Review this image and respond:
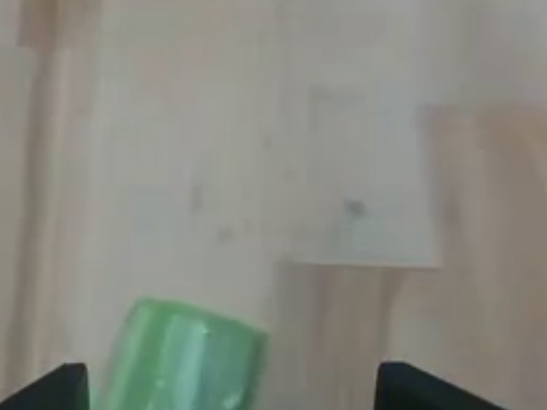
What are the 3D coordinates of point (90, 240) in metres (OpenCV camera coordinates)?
(-0.043, 0.008, 0.159)

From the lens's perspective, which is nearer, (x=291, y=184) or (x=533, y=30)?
(x=291, y=184)

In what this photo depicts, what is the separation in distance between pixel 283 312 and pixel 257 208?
0.090ft

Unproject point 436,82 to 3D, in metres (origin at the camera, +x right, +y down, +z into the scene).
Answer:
(0.043, -0.033, 0.199)

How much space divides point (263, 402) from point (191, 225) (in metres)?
0.04

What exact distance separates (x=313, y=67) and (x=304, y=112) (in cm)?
1.6

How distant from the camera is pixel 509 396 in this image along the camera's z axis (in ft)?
0.51

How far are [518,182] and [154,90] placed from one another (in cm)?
9.6

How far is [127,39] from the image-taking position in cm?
19.2

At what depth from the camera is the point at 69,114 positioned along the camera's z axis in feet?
0.58

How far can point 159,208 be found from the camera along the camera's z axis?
166 mm

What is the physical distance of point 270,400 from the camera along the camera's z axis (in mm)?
146

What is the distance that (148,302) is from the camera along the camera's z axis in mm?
150

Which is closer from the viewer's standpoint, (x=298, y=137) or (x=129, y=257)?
(x=129, y=257)

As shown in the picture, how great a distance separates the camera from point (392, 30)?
0.21 meters

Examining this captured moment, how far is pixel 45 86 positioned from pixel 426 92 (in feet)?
0.33

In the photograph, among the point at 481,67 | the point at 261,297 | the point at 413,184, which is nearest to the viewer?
the point at 261,297

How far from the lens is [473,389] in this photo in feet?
0.51

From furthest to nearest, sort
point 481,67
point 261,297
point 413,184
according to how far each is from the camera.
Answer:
point 481,67 > point 413,184 > point 261,297

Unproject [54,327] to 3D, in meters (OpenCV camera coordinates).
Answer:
(-0.048, 0.027, 0.147)

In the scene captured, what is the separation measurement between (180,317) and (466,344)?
6.5cm

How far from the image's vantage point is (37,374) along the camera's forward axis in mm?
141

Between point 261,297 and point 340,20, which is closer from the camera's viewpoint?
point 261,297
